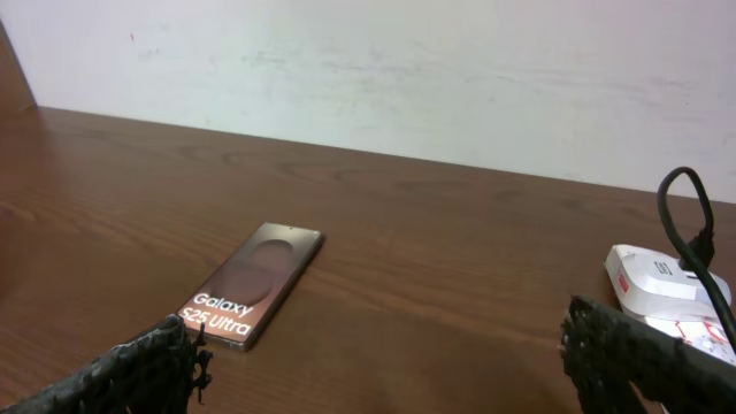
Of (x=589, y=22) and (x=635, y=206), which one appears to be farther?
(x=635, y=206)

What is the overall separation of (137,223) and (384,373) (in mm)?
355

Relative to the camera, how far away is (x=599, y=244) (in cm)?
42.2

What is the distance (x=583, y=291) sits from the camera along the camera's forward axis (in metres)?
0.354

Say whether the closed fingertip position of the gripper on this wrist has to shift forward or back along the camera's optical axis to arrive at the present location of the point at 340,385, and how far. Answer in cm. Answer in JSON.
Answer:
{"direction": "forward", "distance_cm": 17.6}

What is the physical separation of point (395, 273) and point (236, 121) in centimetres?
47.6

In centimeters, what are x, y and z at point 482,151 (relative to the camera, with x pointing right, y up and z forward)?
(18.3, 8.4, 58.0)

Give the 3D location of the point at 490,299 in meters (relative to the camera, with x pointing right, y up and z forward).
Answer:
(0.117, -0.088, 0.346)

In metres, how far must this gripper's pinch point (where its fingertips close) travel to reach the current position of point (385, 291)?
0.265

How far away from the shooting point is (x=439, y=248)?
41.3cm

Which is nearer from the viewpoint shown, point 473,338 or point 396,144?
point 473,338

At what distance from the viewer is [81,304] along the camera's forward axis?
0.338m

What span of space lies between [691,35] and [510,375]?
455mm

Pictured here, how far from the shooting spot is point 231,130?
71.1cm

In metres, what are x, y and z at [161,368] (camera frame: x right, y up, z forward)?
(-0.043, -0.035, 0.079)

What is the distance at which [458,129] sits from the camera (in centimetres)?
57.6

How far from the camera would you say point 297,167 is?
593 mm

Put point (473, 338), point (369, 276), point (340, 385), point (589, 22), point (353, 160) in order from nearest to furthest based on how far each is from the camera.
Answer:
point (340, 385) < point (473, 338) < point (369, 276) < point (589, 22) < point (353, 160)

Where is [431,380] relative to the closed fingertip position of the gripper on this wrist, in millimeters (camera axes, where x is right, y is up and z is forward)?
(50, -94, 180)

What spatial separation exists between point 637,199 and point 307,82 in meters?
0.522

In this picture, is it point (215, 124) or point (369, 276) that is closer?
point (369, 276)

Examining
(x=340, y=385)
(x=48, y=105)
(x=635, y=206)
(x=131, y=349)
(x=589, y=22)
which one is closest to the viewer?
(x=131, y=349)

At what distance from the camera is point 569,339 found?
0.296ft

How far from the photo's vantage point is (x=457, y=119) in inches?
22.37

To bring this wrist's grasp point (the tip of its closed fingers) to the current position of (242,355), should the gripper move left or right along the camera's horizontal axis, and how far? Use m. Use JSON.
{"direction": "left", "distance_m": 0.096}

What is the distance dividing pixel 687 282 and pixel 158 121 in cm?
85.5

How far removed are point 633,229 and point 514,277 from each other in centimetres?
19.6
